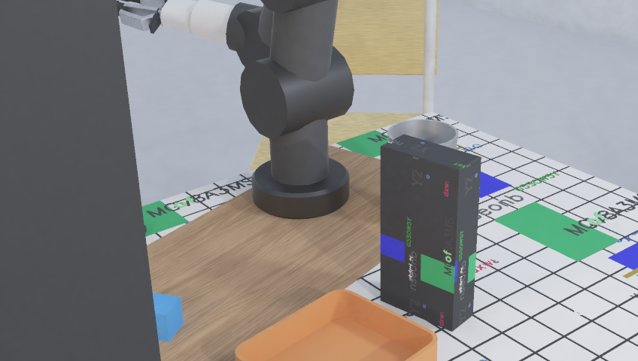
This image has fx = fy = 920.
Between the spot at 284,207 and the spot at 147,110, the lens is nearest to the spot at 284,207.
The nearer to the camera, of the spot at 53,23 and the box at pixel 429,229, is the spot at 53,23.
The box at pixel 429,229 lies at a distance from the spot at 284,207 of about 278 millimeters.
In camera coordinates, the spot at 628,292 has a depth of 954 millimeters.
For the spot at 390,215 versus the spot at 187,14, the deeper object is the spot at 187,14.
